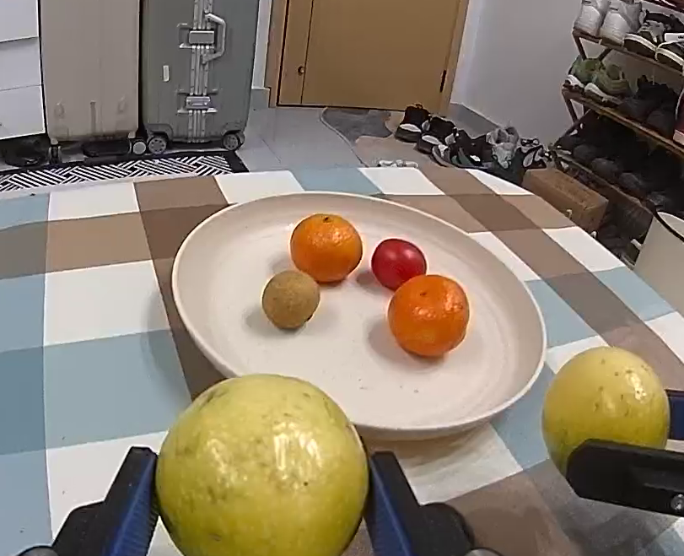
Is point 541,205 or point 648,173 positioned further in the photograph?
point 648,173

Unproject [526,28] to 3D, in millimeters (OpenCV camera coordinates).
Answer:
(841, -1095, 1994)

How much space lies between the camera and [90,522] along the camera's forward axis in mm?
80

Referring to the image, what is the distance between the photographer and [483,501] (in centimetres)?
19.9

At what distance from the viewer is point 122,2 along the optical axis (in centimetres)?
124.4

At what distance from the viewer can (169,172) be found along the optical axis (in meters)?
1.438

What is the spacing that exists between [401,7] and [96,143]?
1.466m

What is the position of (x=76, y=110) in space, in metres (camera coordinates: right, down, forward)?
(-0.781, -0.527, 1.368)

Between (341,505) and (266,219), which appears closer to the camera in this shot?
(341,505)

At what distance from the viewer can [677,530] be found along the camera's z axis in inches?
7.77

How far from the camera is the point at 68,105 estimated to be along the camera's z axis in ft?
4.416

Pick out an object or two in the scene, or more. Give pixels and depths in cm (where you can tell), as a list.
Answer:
- small brown fruit (291,300): 24.9 cm
- large yellow-green fruit (264,499): 9.0 cm
- red fruit (399,262): 29.4 cm
- cream plate (344,380): 23.8 cm
- shoe rack (673,51)

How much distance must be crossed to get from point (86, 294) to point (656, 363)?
367mm

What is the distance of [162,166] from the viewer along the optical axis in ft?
4.806

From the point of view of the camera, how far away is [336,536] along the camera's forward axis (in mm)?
96

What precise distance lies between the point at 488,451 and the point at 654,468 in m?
0.106

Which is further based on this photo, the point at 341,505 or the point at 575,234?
the point at 575,234

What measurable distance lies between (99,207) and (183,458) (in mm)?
292
